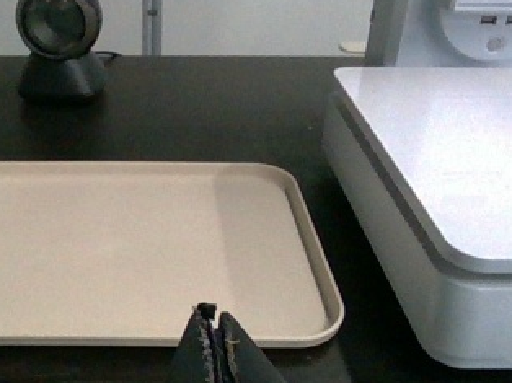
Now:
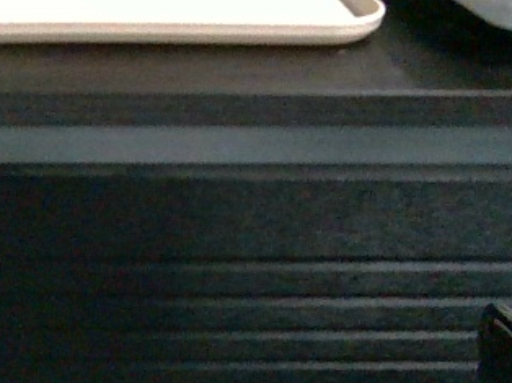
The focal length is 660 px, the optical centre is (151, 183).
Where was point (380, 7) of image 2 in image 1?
[341, 310]
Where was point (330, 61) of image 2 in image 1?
[298, 370]
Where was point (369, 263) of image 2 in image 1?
out of view
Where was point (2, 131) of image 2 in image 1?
out of view
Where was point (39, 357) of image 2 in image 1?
out of view
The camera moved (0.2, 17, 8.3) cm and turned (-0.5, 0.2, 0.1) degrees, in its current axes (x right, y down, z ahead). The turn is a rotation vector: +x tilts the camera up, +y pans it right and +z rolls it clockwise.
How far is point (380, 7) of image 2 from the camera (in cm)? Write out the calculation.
In image 1: (341, 310)
Lens distortion: small
Without the rotation = (341, 310) rotated by (0.5, -0.2, -0.1) degrees = (338, 304)
Shift in y = 304 - 7 = 297 px
Pixels from centre = 304 - 183 = 121 px
Depth = (focal length * move down - pixels from centre * move ahead) / shift = (660 * 17 - 121 * 8.3) / 297 = (11220 - 1004.3) / 297 = 10215.7 / 297 = 34.4 cm
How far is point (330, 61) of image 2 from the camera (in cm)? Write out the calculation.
In image 1: (298, 370)
Lens distortion: small
Without the rotation = (298, 370) rotated by (0.5, -0.2, -0.1) degrees = (296, 363)
Shift in y = 363 - 61 = 302 px
Pixels from centre = 363 - 183 = 180 px
Depth = (focal length * move down - pixels from centre * move ahead) / shift = (660 * 17 - 180 * 8.3) / 302 = (11220 - 1494) / 302 = 9726 / 302 = 32.2 cm
